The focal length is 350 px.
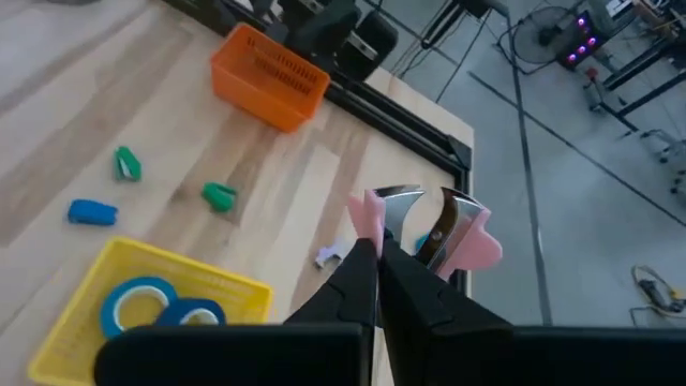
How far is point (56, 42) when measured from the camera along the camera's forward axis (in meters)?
0.418

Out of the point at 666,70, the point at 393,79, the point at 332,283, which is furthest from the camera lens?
the point at 666,70

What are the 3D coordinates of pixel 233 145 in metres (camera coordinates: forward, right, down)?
(0.469, -0.148, -0.067)

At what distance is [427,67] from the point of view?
106.31 inches

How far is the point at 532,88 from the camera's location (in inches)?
134.12

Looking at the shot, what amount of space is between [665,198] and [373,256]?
501.6 centimetres

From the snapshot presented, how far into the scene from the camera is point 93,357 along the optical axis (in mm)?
286

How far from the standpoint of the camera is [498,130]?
2.737 meters

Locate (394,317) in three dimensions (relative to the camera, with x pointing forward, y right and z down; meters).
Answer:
(0.080, 0.012, 0.028)

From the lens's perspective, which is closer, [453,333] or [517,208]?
[453,333]

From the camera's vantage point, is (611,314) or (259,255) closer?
(259,255)

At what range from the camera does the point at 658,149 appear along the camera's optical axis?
440.8 cm

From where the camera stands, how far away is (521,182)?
2.520 metres

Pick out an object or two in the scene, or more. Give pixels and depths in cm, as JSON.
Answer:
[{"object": "pink staple remover", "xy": [471, 249], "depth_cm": 12.0}]

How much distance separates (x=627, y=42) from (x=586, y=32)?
2.984 feet

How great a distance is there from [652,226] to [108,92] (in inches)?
168.31

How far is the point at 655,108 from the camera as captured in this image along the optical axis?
453.3 cm

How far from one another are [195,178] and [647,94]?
17.627 feet
